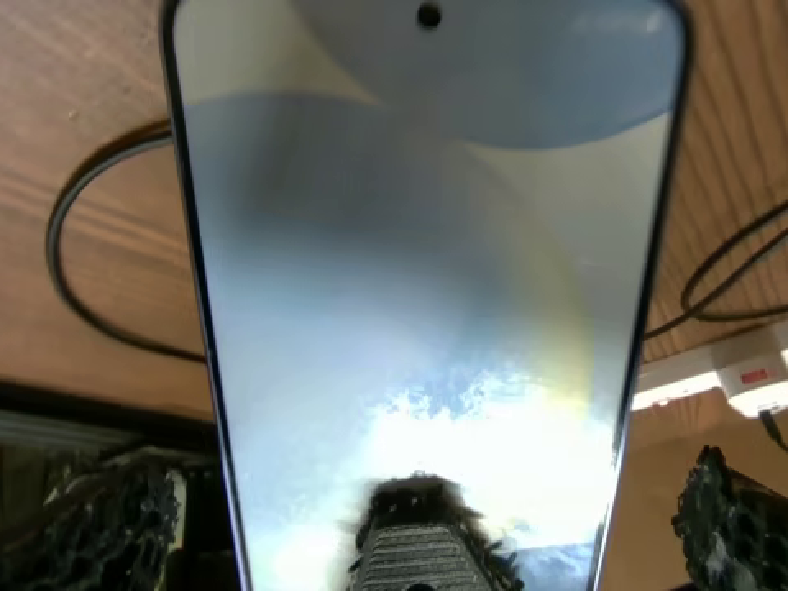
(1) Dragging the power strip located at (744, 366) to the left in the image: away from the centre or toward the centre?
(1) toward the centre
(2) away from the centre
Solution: (1)
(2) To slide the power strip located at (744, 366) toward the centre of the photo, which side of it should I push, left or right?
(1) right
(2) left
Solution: (1)
